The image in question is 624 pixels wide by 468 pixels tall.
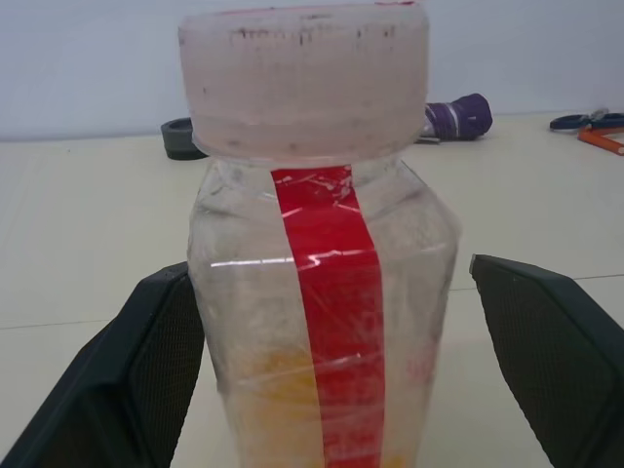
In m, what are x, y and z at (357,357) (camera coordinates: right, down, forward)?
(0.008, 0.021, 0.068)

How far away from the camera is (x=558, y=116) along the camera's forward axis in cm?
56.9

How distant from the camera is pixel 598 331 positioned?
62 millimetres

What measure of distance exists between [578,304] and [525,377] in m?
0.019

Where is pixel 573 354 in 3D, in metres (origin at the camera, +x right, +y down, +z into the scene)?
(0.043, 0.019, 0.063)

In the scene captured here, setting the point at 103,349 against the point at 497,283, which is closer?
the point at 103,349

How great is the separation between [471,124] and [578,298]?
44.5 cm

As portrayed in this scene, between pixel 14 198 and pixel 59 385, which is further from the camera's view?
pixel 14 198

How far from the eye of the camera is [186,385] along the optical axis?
6.8 centimetres

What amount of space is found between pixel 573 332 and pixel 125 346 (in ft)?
0.239

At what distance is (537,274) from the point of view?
0.254 feet

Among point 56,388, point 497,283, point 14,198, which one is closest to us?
point 56,388

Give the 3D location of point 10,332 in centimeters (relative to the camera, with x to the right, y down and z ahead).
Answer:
(-17.7, 5.5, 22.1)

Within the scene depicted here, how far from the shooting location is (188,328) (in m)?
0.071

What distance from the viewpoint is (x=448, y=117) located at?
459 mm

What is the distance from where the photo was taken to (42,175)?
17.05 inches

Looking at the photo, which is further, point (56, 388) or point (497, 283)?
point (497, 283)

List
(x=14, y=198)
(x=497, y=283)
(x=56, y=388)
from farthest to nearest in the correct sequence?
1. (x=14, y=198)
2. (x=497, y=283)
3. (x=56, y=388)

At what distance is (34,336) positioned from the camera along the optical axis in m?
0.218

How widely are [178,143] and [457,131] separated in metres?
0.331

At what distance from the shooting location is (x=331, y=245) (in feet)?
0.211

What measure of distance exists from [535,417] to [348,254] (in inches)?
1.99

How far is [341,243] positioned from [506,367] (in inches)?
2.00
